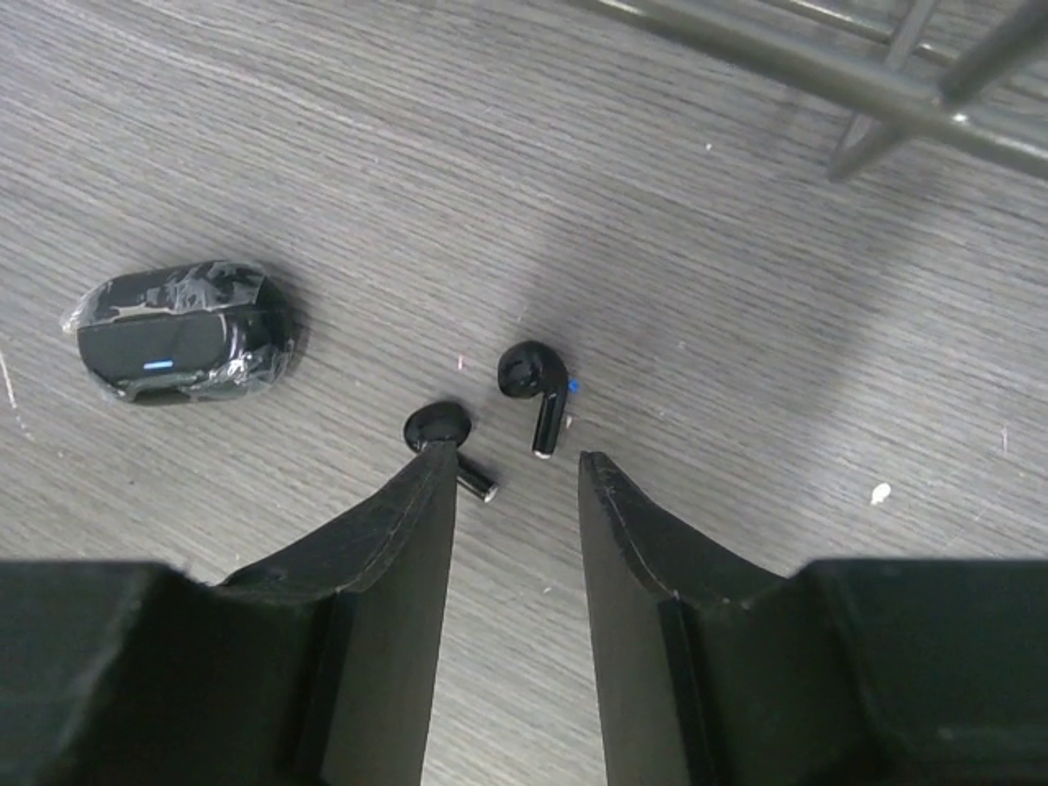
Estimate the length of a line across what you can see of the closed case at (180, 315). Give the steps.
Physical size ~ 3.7 cm
Edge pixels: (174, 267), (193, 400)
Size in the image = sqrt((193 - 174)**2 + (400 - 267)**2) = 134 px
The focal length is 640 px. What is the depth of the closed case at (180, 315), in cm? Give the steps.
Depth = focal length * physical size / size in the image = 640 * 3.7 / 134 = 17.7 cm
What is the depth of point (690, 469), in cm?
16.7
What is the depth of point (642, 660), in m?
0.066
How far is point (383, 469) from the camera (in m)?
0.189
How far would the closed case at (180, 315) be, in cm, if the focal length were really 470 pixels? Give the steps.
Depth = focal length * physical size / size in the image = 470 * 3.7 / 134 = 13.0 cm
